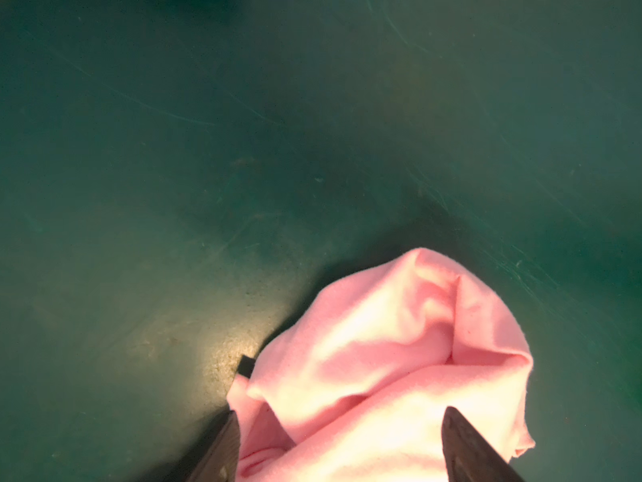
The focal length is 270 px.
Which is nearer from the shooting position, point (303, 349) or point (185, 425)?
point (303, 349)

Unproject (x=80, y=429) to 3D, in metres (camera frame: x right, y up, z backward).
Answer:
(-0.146, -0.108, -0.175)

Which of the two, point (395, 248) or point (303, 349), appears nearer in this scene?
point (303, 349)

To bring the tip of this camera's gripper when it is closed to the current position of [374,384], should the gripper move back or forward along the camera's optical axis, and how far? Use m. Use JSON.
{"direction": "forward", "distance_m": 0.051}

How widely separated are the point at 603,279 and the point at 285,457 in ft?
0.84

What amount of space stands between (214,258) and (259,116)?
80 mm

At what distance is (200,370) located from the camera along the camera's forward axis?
17.5 cm

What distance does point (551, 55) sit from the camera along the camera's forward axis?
0.16m

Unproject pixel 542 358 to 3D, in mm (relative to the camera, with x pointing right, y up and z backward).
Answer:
(177, -87, -199)

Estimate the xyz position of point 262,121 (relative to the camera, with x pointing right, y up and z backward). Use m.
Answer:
(-0.032, 0.062, -0.154)

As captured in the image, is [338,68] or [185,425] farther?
[185,425]

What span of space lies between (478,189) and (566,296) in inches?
4.41

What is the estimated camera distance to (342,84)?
0.507 feet

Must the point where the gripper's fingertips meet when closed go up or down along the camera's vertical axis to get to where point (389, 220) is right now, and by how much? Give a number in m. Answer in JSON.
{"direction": "up", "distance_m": 0.065}

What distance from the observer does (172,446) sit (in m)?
0.18

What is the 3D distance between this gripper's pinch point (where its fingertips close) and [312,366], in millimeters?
55

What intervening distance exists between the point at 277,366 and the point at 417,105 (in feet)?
0.54

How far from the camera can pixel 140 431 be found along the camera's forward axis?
0.18 meters

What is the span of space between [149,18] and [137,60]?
0.02m

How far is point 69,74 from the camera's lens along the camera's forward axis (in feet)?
0.47

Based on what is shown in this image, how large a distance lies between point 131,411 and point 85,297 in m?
0.07

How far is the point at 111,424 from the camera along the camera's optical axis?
0.18m

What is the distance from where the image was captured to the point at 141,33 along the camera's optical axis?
0.470ft

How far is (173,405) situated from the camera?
178 mm

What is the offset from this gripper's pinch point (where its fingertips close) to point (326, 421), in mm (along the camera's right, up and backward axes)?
(-3, -40, -53)
